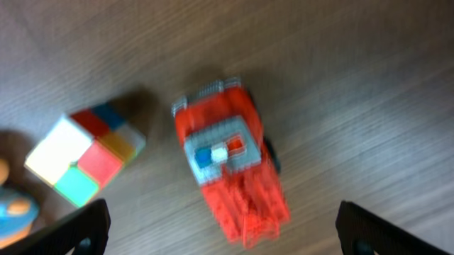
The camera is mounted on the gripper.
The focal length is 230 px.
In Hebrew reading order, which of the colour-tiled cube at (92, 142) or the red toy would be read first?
the red toy
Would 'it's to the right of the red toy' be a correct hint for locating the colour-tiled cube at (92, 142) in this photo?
no
